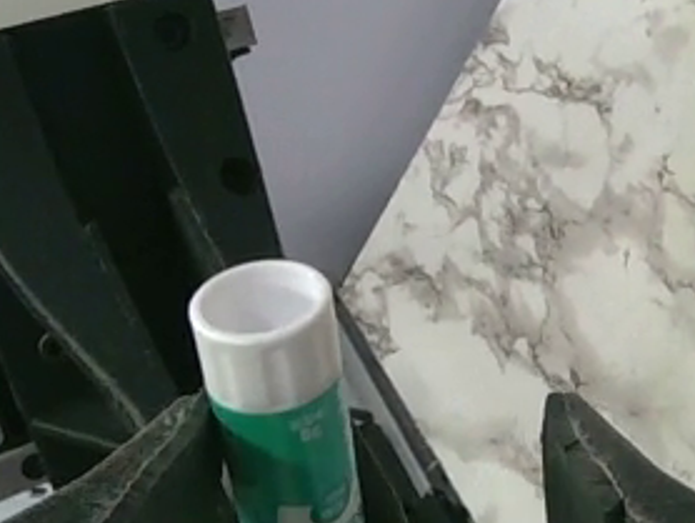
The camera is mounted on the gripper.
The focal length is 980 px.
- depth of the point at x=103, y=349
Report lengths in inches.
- 6.8 in.
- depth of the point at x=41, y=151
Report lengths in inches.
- 7.4 in.
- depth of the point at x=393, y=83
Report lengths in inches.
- 30.1 in.
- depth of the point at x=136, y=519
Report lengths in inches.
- 3.9 in.
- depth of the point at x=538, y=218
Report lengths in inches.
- 22.7 in.
